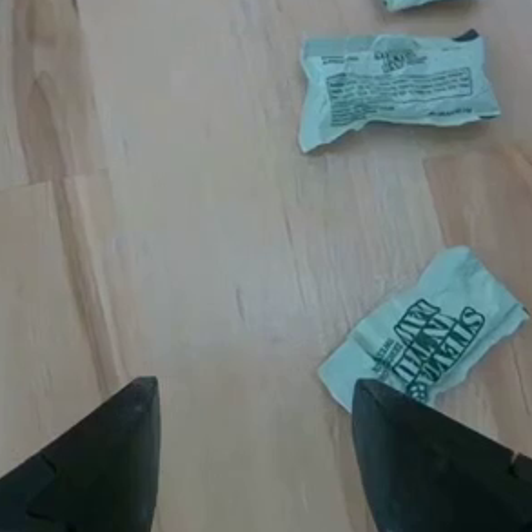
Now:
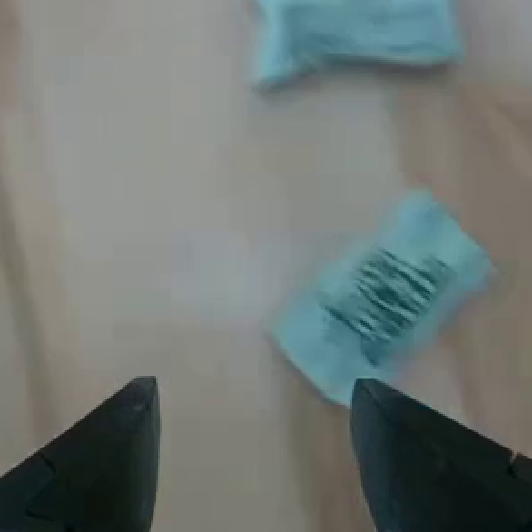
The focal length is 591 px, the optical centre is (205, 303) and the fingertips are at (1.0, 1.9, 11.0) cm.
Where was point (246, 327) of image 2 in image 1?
[295, 370]
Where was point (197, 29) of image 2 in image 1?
[249, 101]
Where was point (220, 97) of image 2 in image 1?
[271, 162]
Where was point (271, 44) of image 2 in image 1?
[317, 114]
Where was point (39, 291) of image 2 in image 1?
[110, 334]
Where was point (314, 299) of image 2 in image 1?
[358, 346]
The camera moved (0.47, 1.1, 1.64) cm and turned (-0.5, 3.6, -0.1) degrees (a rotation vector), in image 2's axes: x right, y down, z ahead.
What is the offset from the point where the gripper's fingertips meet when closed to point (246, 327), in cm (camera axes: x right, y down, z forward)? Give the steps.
In image 1: (295, 370)
Lens distortion: small
Without the rotation = (295, 370) rotated by (0.5, -3.6, 0.1) degrees = (257, 364)
Shift in y = 364 − 327 = 37 px
Pixels from centre = 364 − 303 = 61 px
Depth = (focal length × move down − pixels from centre × move ahead) ÷ shift = (591 × 1.1 − 61 × 1.64) ÷ 37 = (650.1 − 100.04) ÷ 37 = 550.06 ÷ 37 = 14.9 cm
Right of the camera = (x − centre x) × depth ÷ focal length = (246 − 205) × 14.9 ÷ 591 = 1.0 cm
Down from the camera = (y − centre y) × depth ÷ focal length = (327 − 303) × 14.9 ÷ 591 = 0.6 cm
Offset = (right, down, depth) − fingertips = (1.0, 0.6, 14.9) − (1.0, 1.9, 11.0) = (0.0, -1.3, 3.9) cm
Would closing now pinch that exact spot? no
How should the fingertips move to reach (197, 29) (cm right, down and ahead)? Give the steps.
In image 1: (249, 101)
Lens distortion: small
Without the rotation = (249, 101) rotated by (0.5, -3.6, 0.1) degrees = (212, 96)
Shift in y = 96 − 29 = 67 px
Pixels from centre = 96 − 303 = -207 px
Depth = (focal length × move down − pixels from centre × move ahead) ÷ shift = (591 × 1.1 − (-207) × 1.64) ÷ 67 = (650.1 − (-339.48)) ÷ 67 = 989.58 ÷ 67 = 14.8 cm
Right of the camera = (x − centre x) × depth ÷ focal length = (197 − 205) × 14.8 ÷ 591 = -0.2 cm
Down from the camera = (y − centre y) × depth ÷ focal length = (29 − 303) × 14.8 ÷ 591 = -6.9 cm
Offset = (right, down, depth) − fingertips = (-0.2, -6.9, 14.8) − (1.0, 1.9, 11.0) = (-1.2, -8.8, 3.8) cm
Would closing now pinch that exact spot? no
